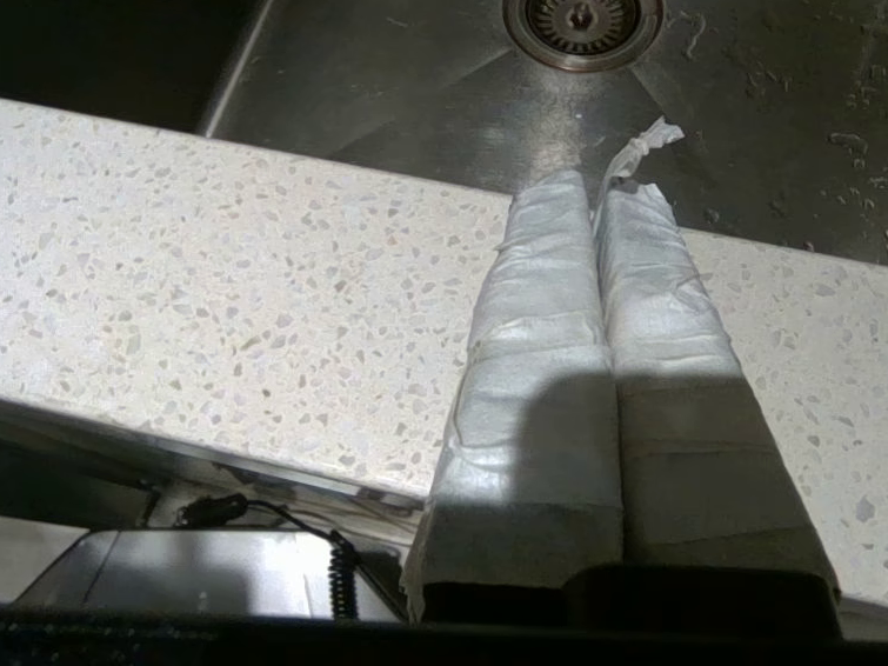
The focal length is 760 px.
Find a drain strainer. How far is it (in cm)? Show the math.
Location: (582, 8)
Opposite edges: (503, 11), (660, 11)
Size in the image = 660 - 503 = 157 px
Real size ≈ 11.4 cm
Depth = focal length · real size / size in the image = 760 · 11.4 / 157 = 55.2 cm
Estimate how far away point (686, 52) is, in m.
0.537
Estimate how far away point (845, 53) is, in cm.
52.7
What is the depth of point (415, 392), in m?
0.218
